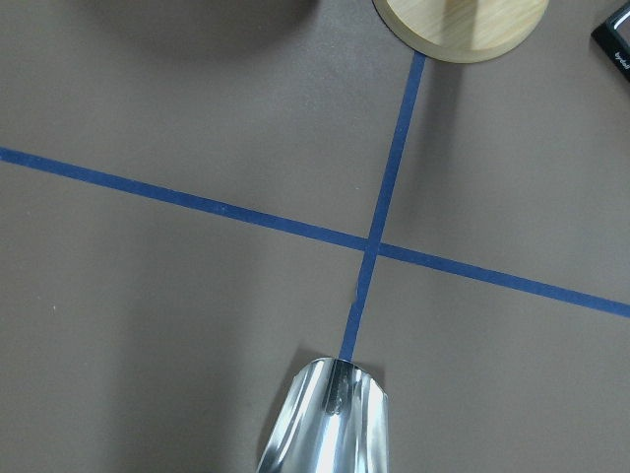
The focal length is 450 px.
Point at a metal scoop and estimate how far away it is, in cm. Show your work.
Position in the image: (331, 424)
Edge pixels: (279, 415), (387, 415)
Span in the image = 387 - 279 = 108 px
Real span ≈ 8.0 cm
Distance = focal length · real span / span in the image = 450 · 8.0 / 108 = 33.3 cm
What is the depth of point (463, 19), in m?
0.353
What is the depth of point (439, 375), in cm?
35.3
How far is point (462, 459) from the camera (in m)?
0.352
